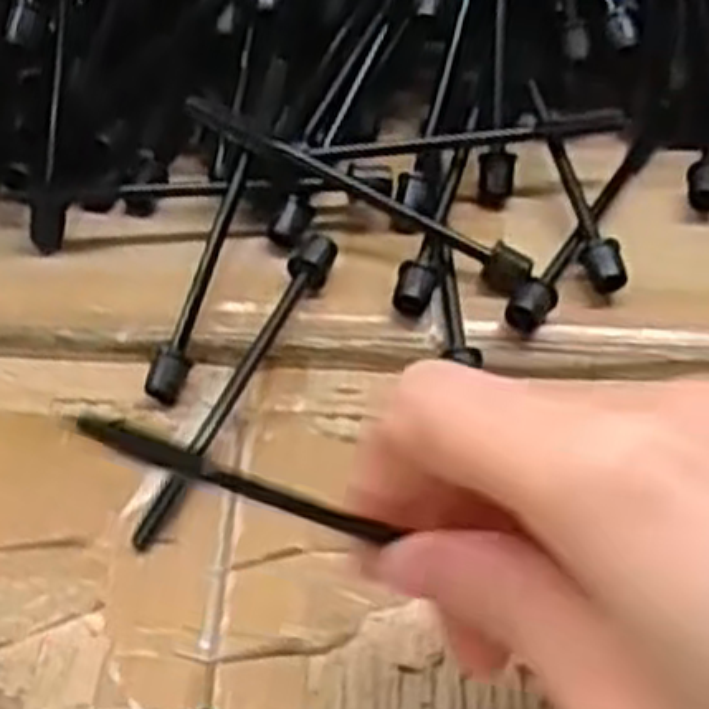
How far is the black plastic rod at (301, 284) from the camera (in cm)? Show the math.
Edges: (326, 235), (142, 552)
Actual size ≈ 9.1 cm
Size in pixels = √((326 - 142)² + (552 - 235)²) = 367 px
Focal length ≈ 1250 px
Distance from the camera = focal length × actual size / size in pixels = 1250 × 9.1 / 367 = 31.0 cm
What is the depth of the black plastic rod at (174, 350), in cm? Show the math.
Edges: (275, 57), (154, 399)
Actual size ≈ 9.6 cm
Size in pixels = √((275 - 154)² + (399 - 57)²) = 363 px
Distance from the camera = focal length × actual size / size in pixels = 1250 × 9.6 / 363 = 33.1 cm
